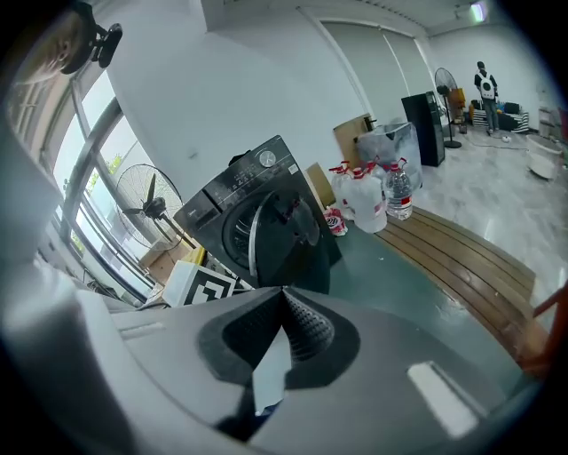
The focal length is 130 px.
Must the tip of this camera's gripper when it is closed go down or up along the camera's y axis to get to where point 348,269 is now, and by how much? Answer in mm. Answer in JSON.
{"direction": "down", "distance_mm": 251}

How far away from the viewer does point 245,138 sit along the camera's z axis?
1098 mm

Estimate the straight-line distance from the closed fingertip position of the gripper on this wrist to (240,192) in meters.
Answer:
0.507

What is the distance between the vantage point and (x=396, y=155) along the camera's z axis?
937 mm

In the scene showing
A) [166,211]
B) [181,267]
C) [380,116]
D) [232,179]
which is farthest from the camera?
[380,116]

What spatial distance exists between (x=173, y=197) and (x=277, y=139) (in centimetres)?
116.2

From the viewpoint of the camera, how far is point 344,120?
1.222m

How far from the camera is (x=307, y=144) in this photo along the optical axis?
1249mm

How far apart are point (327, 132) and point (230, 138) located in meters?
0.997

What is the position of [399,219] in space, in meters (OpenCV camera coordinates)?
(1.002, -0.036, 0.955)

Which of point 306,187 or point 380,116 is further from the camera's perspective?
point 380,116

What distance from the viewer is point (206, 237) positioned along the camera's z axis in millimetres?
587

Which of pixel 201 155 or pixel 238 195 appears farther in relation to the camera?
pixel 201 155

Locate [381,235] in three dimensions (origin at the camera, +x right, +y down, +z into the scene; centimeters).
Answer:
(77.5, 10.2, 93.7)

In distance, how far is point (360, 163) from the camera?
1.433 m

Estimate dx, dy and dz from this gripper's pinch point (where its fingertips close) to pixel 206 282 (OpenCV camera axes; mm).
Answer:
(-97, 26, 50)

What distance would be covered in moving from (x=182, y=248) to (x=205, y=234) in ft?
3.913

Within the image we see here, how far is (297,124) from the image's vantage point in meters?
1.152

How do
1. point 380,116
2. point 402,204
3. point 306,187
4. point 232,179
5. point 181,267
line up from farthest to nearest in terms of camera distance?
point 380,116 > point 402,204 > point 306,187 > point 232,179 > point 181,267

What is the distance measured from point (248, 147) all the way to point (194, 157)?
51.4 centimetres

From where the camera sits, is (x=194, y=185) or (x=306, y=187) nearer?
(x=306, y=187)

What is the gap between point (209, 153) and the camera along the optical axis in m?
1.068

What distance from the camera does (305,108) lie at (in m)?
1.099

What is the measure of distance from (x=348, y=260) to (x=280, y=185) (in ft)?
2.241

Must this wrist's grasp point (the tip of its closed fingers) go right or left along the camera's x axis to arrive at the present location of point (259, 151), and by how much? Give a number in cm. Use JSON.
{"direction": "left", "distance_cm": 9.3}

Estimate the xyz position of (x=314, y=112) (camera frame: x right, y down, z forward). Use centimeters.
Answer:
(31.0, -113.5, 113.0)

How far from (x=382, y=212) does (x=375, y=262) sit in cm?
43.9
